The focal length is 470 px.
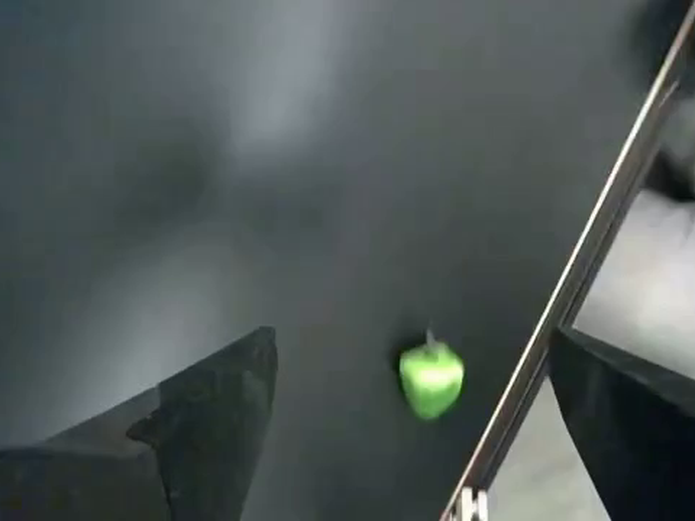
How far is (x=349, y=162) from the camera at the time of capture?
22.0 cm

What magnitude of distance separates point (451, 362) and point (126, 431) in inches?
7.65

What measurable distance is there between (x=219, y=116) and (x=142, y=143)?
0.033 m

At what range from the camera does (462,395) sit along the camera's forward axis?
0.270 meters

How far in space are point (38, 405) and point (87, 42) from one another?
5.95 inches

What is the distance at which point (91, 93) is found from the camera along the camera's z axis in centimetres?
18.7

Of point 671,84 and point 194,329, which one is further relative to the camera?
point 671,84

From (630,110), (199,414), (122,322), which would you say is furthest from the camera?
(630,110)

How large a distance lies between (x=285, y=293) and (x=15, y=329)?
0.365ft

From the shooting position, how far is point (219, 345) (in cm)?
22.3

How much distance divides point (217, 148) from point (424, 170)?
0.321ft

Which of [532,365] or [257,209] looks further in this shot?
[532,365]

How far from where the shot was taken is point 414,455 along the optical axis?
0.270 metres

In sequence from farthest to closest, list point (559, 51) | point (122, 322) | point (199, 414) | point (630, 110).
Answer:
point (630, 110)
point (559, 51)
point (122, 322)
point (199, 414)

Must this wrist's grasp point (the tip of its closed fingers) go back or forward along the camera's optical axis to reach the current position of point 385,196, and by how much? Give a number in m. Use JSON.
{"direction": "forward", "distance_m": 0.121}

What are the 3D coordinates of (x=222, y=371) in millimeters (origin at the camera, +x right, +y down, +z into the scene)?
(-21, 19, 81)

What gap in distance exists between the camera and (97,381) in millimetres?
211

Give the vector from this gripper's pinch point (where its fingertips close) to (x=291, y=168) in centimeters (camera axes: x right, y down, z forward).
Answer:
(-4.1, -6.2, 10.5)

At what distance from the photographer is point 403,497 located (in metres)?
0.275

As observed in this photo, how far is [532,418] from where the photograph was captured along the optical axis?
0.288m

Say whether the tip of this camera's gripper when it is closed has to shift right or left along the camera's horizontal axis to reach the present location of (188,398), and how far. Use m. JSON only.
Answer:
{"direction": "left", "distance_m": 0.040}

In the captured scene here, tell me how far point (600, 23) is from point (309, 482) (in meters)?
0.291

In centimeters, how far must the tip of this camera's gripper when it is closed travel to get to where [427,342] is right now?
15.0

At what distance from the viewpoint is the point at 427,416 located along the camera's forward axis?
0.805ft

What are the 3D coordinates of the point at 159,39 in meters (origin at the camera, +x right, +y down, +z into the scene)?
(-0.074, -0.087, 0.189)

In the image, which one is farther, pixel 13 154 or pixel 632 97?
pixel 632 97

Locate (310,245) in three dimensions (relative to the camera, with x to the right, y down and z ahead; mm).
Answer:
(-17, -7, 224)
